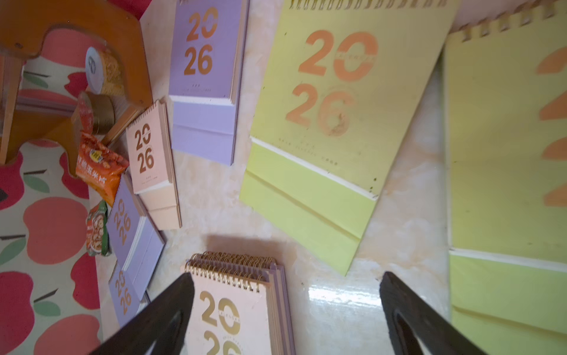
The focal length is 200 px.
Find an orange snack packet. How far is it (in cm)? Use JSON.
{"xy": [101, 165], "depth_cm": 44.3}
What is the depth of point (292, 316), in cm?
22.5
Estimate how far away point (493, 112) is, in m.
0.125
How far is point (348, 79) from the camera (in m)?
0.167
